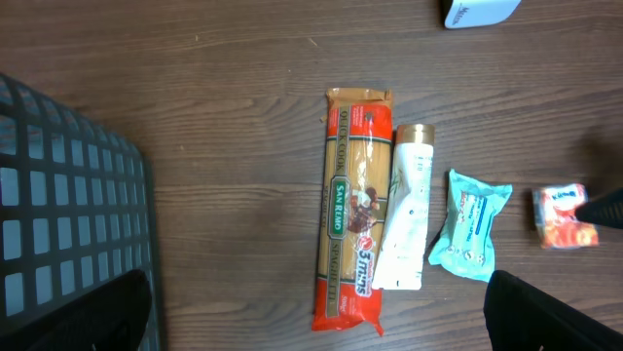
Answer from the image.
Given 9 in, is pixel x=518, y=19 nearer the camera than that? No
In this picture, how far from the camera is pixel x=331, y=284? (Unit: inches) 15.6 in
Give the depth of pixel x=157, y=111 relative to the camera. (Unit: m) 0.464 m
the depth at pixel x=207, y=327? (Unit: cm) 43.6 cm
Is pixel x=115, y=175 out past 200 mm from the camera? Yes
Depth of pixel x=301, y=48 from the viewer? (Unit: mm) 459 mm
